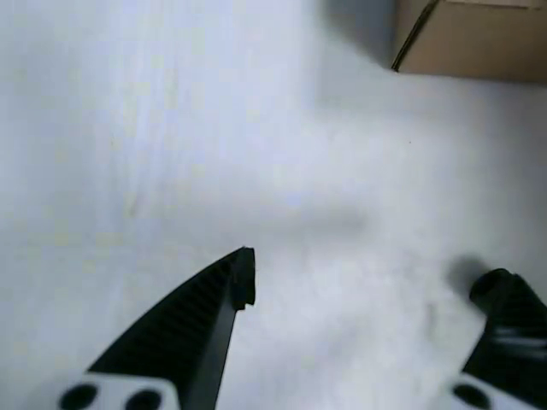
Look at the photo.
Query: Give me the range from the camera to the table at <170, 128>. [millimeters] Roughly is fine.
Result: 170
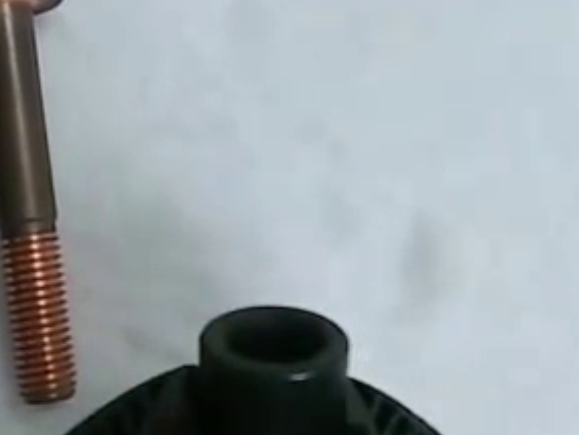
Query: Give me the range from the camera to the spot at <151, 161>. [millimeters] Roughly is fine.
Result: 161
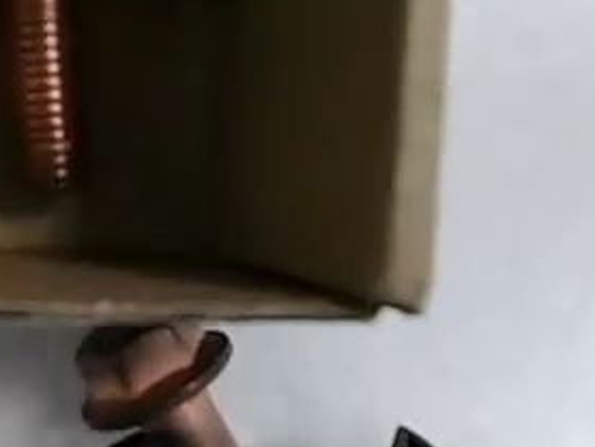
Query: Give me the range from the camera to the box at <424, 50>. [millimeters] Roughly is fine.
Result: 85
